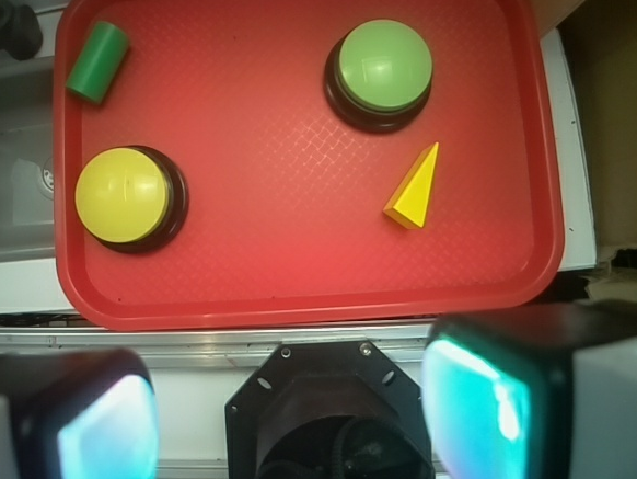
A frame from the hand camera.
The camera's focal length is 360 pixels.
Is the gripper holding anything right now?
No, the gripper isn't holding anything.
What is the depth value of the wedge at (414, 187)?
27.3cm
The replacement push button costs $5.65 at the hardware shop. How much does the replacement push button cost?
The replacement push button costs $5.65.
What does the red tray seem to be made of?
The red tray seems to be made of plastic.
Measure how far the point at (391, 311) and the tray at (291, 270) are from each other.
8.5cm
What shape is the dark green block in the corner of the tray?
A cylinder
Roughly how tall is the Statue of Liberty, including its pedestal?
About 93 metres
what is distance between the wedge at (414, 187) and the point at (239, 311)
16.4cm
